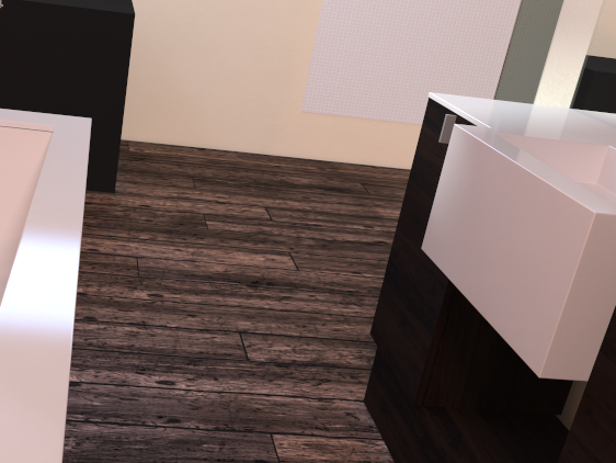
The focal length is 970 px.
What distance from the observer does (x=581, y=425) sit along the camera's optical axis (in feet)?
5.01

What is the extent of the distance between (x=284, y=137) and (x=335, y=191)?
702 millimetres

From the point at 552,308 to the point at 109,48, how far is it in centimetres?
296

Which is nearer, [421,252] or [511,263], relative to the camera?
[511,263]

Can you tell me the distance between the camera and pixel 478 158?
6.05ft

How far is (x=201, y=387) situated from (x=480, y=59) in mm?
3476

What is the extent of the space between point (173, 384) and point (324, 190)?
96.4 inches

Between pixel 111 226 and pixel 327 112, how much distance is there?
2.00 meters

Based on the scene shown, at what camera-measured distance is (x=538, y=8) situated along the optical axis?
5241mm

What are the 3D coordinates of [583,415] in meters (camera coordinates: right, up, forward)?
(0.42, -0.28, 1.52)

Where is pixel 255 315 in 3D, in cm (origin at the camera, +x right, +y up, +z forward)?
(-17, -27, 315)

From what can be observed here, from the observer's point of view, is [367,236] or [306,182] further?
[306,182]

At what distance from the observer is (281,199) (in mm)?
4609

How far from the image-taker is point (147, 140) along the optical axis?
534cm

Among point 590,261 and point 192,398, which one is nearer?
point 590,261

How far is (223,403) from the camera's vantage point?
2.52 meters

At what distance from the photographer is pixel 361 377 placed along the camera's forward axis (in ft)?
9.25

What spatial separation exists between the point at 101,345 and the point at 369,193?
2.48m

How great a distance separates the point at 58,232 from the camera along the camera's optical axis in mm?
1576

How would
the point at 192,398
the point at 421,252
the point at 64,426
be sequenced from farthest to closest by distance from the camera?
the point at 192,398, the point at 421,252, the point at 64,426

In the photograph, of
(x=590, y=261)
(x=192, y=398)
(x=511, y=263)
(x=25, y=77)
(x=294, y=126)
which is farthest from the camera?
(x=294, y=126)

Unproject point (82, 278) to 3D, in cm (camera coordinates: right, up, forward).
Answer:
(-76, -15, 321)

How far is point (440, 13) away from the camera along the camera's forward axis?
5.41 meters
